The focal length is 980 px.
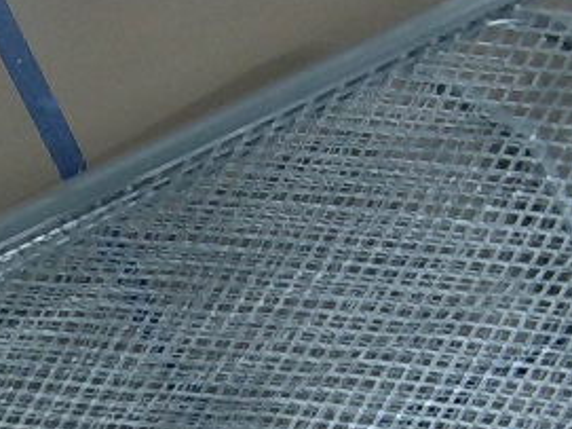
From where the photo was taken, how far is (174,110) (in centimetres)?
33.3

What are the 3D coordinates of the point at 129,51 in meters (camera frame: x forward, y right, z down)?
(0.329, -0.052, -0.054)

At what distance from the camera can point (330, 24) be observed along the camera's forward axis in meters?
0.337

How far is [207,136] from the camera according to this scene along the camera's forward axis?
0.190 metres

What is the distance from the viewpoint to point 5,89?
0.324 meters

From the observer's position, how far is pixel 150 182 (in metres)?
0.181

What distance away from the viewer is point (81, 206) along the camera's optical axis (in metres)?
0.180

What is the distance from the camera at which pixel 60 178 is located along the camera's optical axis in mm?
330

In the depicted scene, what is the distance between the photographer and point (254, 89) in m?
0.336

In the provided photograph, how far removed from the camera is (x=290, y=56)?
33.7 cm
